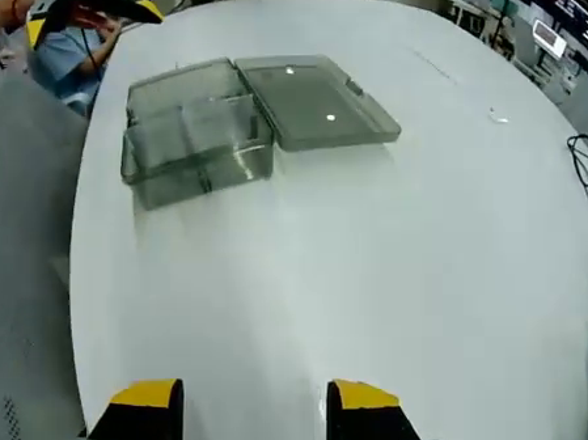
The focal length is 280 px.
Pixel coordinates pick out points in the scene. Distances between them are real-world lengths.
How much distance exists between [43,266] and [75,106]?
88.0 centimetres

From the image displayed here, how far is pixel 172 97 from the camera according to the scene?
276 mm

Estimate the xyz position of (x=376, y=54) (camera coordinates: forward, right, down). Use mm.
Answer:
(404, 150, -289)

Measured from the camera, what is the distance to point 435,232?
0.693 ft

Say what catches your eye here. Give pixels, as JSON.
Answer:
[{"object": "box", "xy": [195, 136]}]

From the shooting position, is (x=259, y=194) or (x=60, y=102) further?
(x=60, y=102)

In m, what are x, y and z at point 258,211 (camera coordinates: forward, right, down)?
(0.210, -0.027, -0.007)

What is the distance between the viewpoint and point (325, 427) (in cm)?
13.1

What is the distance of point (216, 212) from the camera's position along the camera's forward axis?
0.682ft

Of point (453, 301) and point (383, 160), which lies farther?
point (383, 160)

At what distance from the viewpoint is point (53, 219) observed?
7.66 inches

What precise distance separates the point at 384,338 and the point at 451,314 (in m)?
0.060

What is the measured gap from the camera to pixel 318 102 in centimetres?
26.0

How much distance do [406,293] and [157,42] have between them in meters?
0.606

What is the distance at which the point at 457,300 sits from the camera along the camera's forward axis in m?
0.180

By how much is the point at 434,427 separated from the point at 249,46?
1.719ft

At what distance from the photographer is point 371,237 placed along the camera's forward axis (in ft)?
0.669

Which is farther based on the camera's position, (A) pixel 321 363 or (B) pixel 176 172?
(B) pixel 176 172
